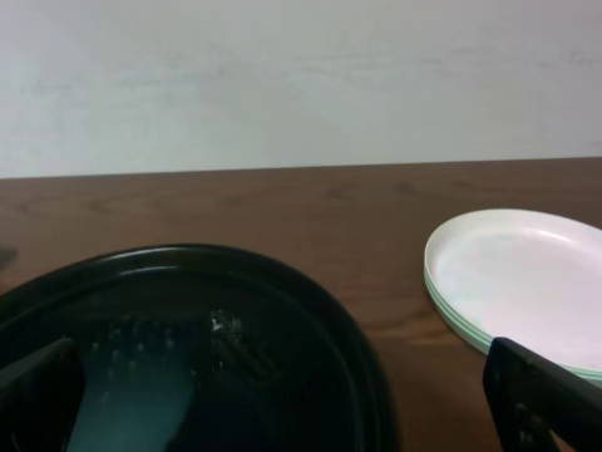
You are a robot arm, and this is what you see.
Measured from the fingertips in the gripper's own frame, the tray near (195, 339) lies 67 mm left, 148 mm down and 186 mm forward.
